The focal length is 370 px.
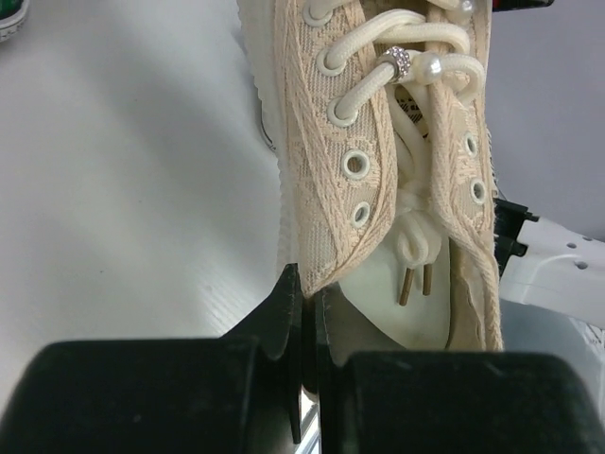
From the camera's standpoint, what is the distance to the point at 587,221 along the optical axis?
22.88 inches

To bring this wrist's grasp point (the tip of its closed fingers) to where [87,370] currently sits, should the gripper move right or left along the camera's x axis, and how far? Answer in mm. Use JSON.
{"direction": "left", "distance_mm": 21}

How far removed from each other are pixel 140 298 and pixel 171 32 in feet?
0.828

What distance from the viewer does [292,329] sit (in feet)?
0.276

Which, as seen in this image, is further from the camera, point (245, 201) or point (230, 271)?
point (245, 201)

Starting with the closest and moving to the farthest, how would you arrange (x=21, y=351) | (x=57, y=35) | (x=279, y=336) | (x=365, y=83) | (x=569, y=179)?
1. (x=279, y=336)
2. (x=365, y=83)
3. (x=21, y=351)
4. (x=57, y=35)
5. (x=569, y=179)

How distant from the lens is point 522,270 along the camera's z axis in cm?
28.8

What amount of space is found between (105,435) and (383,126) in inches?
3.89

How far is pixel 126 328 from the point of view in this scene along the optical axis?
10.38 inches

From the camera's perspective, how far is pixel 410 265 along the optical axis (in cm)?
12.5

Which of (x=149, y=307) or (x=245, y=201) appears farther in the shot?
(x=245, y=201)

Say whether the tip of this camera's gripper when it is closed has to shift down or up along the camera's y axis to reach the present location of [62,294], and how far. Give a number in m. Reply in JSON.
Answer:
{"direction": "down", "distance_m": 0.026}

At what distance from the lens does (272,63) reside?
114mm

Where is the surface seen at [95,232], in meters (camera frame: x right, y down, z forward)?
(-0.156, 0.003, 0.269)

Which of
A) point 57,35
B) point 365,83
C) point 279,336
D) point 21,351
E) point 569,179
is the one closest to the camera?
point 279,336

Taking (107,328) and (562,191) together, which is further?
(562,191)

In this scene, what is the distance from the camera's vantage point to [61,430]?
30mm

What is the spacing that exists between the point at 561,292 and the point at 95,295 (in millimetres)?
347

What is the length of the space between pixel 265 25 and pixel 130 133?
230mm

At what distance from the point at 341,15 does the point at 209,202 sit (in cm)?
24.2

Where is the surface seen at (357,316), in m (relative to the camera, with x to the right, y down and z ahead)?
(0.013, 0.022, 0.092)

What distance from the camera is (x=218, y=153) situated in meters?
0.345

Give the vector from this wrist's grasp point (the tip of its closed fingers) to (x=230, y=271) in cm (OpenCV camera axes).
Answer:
(-6.8, 1.9, 17.1)

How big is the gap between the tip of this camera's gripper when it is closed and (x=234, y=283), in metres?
0.184

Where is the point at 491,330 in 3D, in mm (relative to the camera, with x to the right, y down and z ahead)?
(59, 33, 117)

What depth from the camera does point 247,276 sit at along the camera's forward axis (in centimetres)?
32.8
